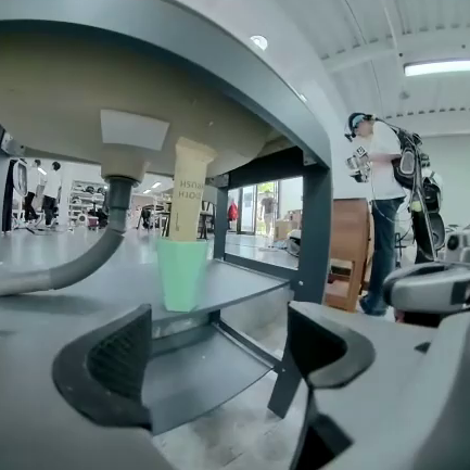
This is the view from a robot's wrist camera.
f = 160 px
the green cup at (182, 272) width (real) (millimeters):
56
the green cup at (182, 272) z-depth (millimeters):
188
